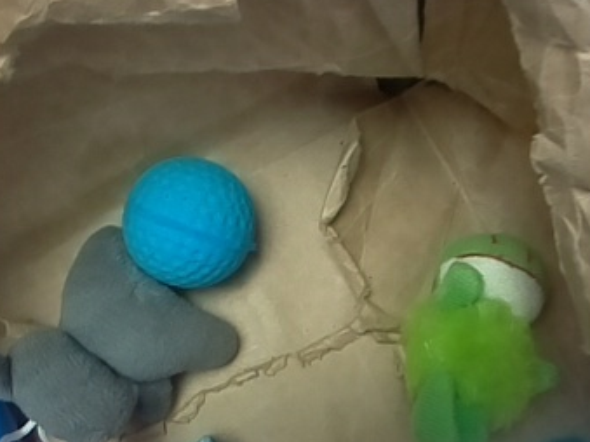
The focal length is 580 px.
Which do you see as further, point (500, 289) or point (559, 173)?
point (500, 289)

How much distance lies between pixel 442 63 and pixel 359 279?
73 mm

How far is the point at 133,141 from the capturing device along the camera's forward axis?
0.197 metres

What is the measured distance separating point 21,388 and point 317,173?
0.118 meters

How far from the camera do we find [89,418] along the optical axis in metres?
0.152

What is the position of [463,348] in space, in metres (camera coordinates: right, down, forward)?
(0.048, 0.036, 0.162)

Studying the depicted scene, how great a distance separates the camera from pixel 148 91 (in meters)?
0.188

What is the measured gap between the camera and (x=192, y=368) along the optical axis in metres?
0.177

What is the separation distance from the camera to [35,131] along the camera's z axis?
7.04 inches

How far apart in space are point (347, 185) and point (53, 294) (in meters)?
0.108

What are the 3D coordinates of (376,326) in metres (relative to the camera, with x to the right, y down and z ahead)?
(0.027, 0.034, 0.188)

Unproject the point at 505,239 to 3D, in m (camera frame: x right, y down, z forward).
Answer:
(0.065, 0.005, 0.178)

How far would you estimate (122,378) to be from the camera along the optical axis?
0.165 meters

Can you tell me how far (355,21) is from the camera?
0.130m

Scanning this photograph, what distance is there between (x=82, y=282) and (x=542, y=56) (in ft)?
0.436

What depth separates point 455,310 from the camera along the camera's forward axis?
16.7cm

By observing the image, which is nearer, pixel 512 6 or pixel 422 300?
pixel 512 6

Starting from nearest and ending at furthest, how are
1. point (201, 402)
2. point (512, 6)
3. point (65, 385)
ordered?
point (512, 6) → point (65, 385) → point (201, 402)

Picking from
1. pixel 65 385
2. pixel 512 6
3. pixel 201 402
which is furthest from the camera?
pixel 201 402

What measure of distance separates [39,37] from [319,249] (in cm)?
10.9

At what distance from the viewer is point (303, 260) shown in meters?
0.200

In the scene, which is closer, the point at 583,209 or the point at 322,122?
the point at 583,209

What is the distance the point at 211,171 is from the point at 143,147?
39 millimetres
